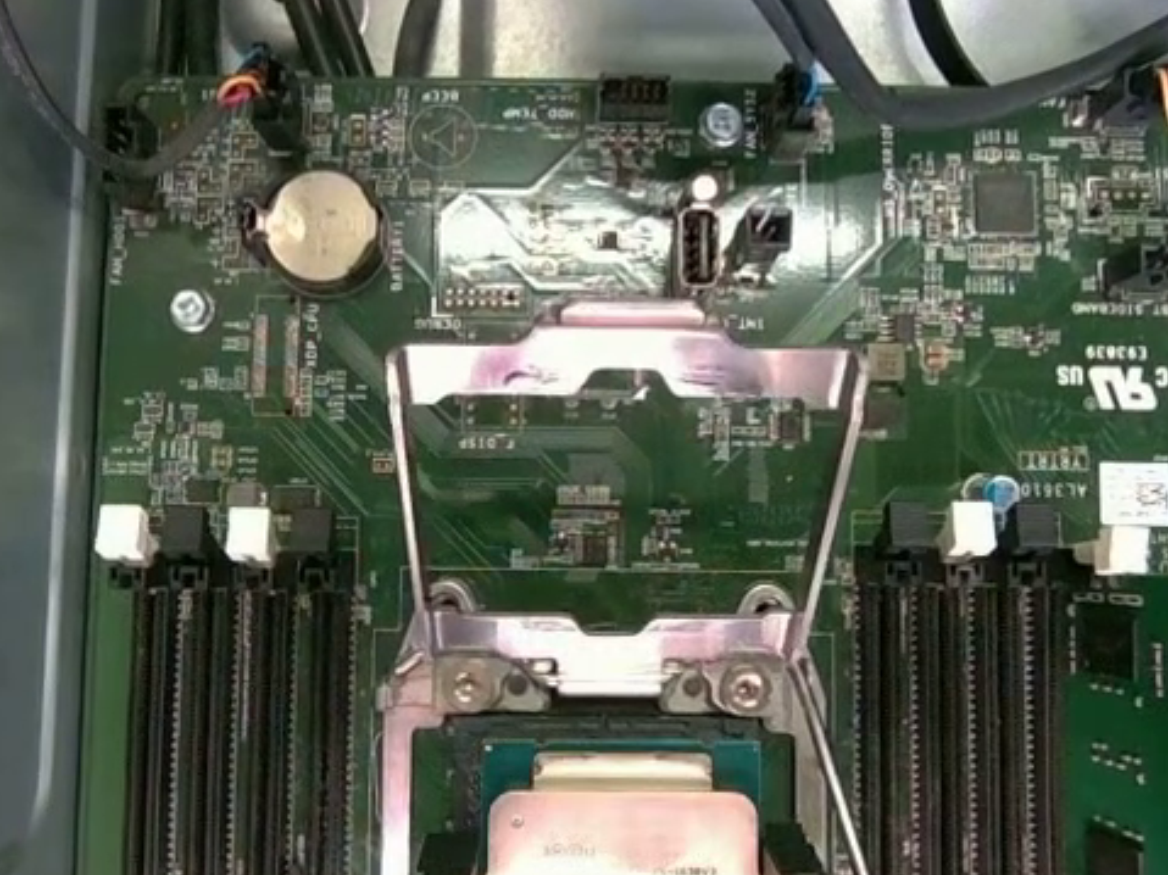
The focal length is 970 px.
Input: 24 mm wide hole, the chip seen at [1003, 193] pass or not
Output: Yes.
Input: What distance is the chip seen at [1003, 193] from the camera at? In millimeters, please. A rough figure will do. Just the number.
Output: 175
